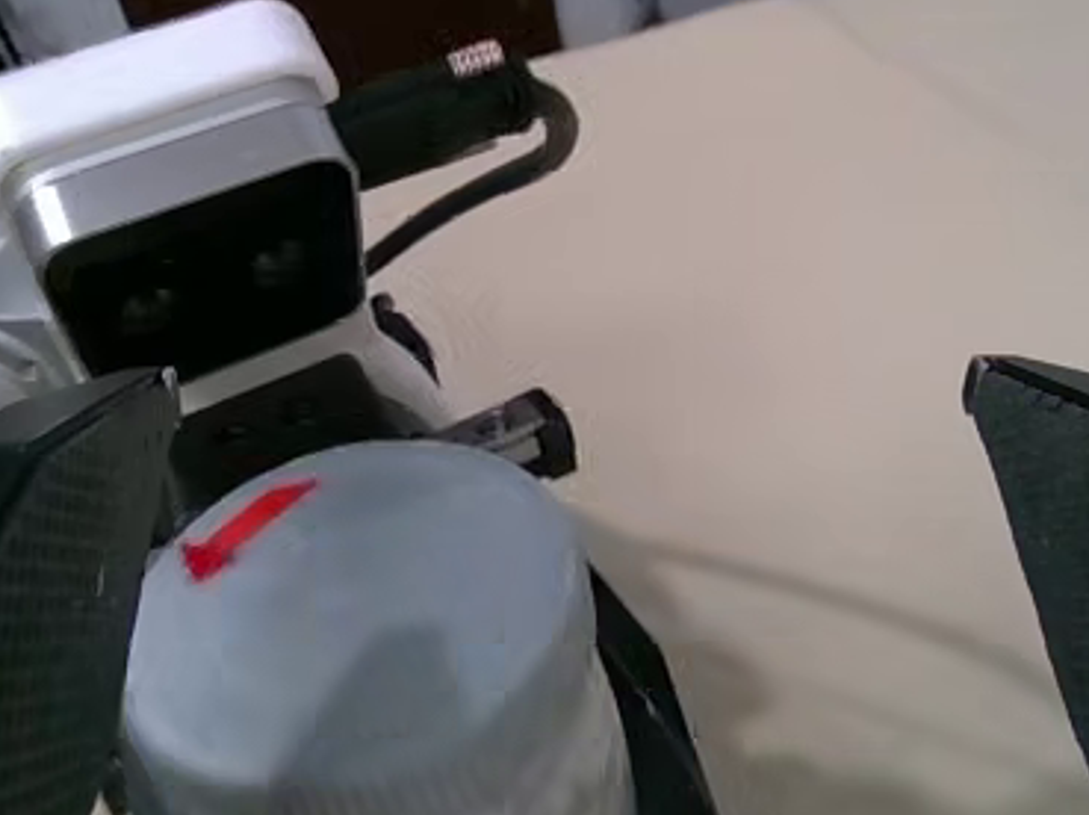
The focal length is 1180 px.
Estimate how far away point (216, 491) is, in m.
0.174
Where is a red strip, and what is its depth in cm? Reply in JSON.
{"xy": [213, 556], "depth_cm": 13.4}
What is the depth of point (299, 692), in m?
0.117
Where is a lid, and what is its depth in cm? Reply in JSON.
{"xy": [364, 639], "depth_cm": 12.2}
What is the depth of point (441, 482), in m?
0.138
